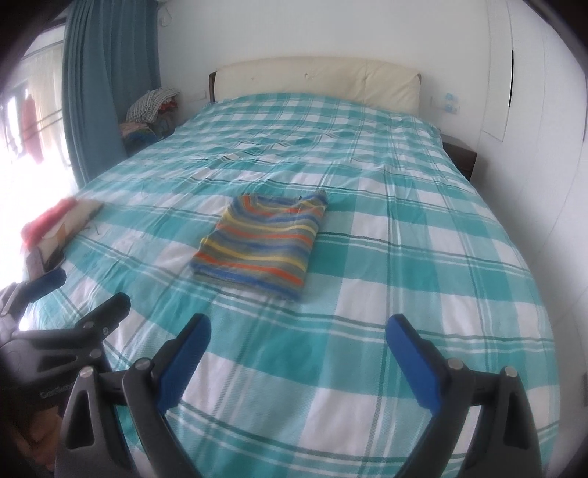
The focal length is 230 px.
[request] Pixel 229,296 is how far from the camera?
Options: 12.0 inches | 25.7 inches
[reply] 12.0 inches
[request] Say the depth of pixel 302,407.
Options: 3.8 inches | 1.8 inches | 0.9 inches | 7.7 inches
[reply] 7.7 inches
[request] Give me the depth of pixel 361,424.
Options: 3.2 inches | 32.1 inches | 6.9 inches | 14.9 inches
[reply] 6.9 inches
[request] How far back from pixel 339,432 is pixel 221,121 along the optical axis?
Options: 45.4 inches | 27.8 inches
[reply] 45.4 inches
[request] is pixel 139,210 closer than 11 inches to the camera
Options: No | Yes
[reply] No
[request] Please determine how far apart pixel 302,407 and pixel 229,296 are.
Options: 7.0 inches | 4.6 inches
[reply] 7.0 inches
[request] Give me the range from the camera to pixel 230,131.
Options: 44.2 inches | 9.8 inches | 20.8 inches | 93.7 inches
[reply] 44.2 inches
